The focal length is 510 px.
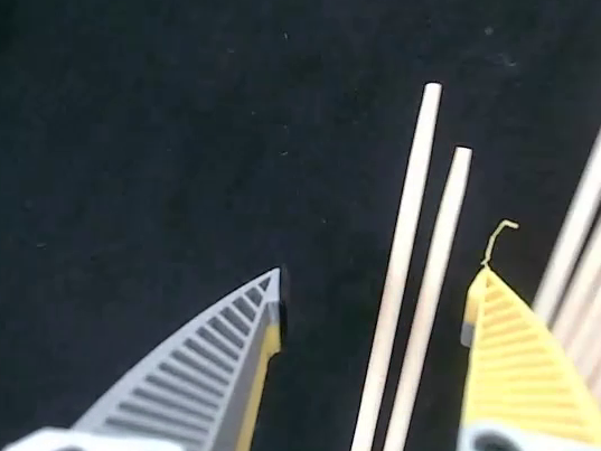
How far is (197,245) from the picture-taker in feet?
0.537

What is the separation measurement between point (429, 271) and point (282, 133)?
6.3 cm

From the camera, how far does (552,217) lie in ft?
0.505

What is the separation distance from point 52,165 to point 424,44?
125 mm

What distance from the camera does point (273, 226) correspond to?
0.530 feet

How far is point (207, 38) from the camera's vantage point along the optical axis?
162mm

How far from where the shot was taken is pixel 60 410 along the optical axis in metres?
0.169

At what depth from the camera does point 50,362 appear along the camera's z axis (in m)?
0.169

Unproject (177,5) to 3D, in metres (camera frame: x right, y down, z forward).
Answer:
(-0.039, -0.071, 0.162)

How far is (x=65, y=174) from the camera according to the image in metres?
0.166

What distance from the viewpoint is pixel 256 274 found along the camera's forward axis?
6.40 inches

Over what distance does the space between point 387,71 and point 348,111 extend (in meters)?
0.017

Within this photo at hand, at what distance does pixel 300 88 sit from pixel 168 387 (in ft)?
0.334

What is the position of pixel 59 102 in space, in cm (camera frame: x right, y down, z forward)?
(-7.8, -4.0, 16.6)

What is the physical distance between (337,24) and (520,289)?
0.100 meters

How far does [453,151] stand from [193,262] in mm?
89

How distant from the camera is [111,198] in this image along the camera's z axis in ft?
0.543

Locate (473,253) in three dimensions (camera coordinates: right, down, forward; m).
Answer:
(0.053, 0.009, 0.156)
